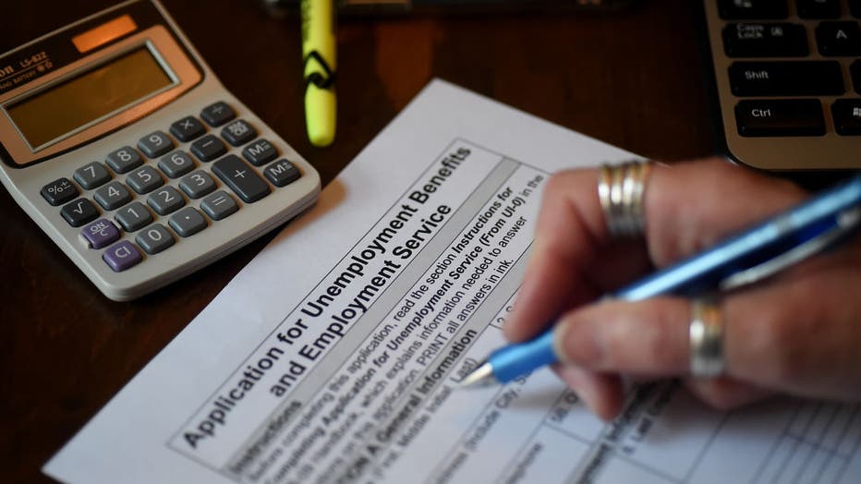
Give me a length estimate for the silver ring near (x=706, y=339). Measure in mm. about 20mm
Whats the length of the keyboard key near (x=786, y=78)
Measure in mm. about 37mm
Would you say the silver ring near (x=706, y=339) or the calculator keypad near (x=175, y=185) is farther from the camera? the calculator keypad
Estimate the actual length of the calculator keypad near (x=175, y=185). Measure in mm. about 71mm
